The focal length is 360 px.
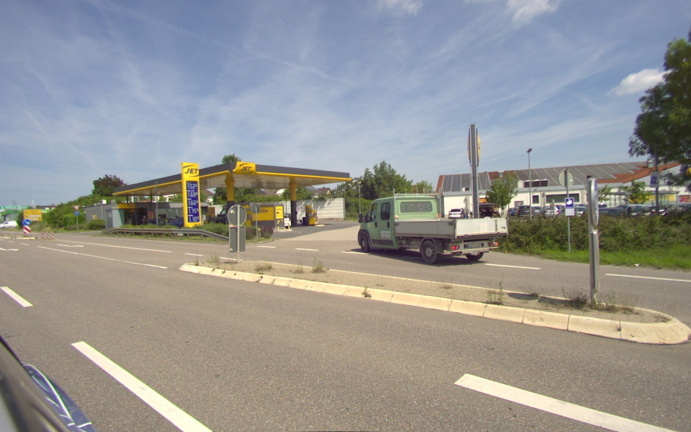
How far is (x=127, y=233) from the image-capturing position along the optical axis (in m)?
32.4

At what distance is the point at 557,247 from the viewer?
42.3ft

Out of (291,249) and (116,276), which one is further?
(291,249)

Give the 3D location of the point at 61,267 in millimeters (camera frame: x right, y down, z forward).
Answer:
(-9516, 1755, 12257)

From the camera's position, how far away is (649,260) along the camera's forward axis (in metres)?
10.1

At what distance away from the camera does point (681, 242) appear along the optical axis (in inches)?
449

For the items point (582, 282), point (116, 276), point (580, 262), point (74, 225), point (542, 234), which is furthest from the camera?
point (74, 225)

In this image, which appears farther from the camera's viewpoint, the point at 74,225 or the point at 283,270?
the point at 74,225

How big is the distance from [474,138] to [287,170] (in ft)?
67.9

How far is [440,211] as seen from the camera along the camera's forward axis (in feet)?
42.9

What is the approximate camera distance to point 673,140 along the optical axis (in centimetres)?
1335

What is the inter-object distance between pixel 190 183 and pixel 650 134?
96.8 ft

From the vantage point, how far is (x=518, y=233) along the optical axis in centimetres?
1042

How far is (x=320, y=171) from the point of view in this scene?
39.2m

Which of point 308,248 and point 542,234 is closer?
point 542,234

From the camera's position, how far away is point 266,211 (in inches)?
1281

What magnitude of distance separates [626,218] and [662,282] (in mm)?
6190

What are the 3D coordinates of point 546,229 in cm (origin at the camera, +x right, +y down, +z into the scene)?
(764, 54, 1332)

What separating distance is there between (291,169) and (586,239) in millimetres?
27457

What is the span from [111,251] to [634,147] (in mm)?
25706

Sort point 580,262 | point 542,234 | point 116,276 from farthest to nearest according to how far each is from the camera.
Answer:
point 542,234 > point 580,262 > point 116,276

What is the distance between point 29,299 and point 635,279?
1264cm

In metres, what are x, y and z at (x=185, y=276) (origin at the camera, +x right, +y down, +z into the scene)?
(-4.05, 1.58, 9.39)
